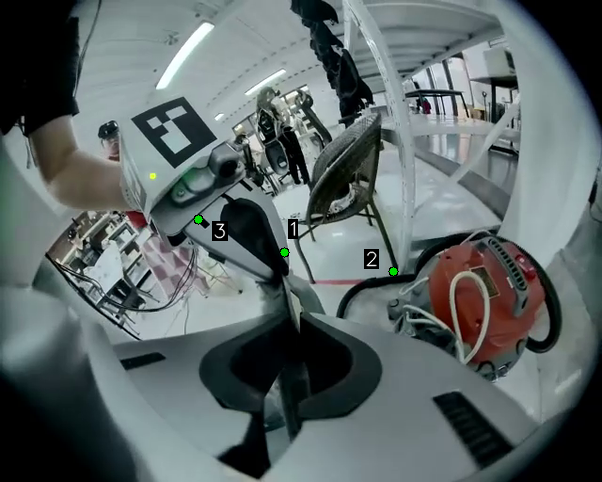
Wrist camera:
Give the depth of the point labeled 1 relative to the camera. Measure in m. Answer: 0.156
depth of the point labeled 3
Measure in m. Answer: 0.113
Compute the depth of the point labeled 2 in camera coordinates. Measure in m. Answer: 0.634
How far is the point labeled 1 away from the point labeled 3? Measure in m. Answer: 0.093
